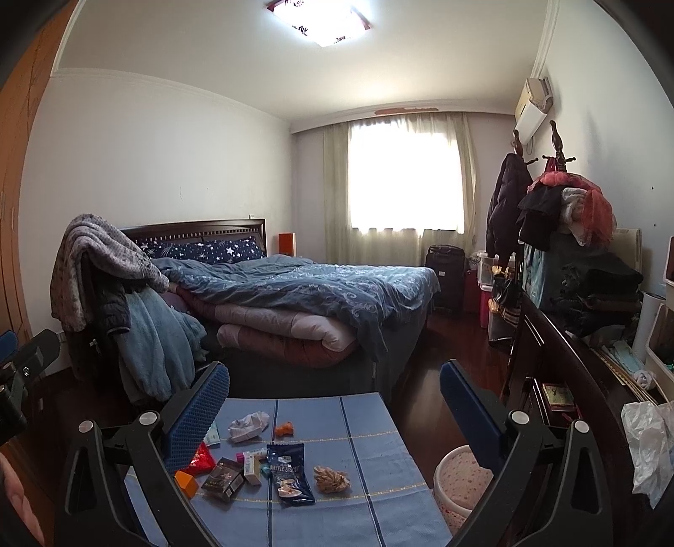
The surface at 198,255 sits 2.042 metres from the camera.
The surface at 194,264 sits 1.626 metres from the camera.
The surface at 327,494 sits 0.340 metres from the camera.
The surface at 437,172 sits 2.748 metres from the camera.
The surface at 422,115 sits 2.640 metres from the camera.
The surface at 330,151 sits 3.291 metres from the camera.
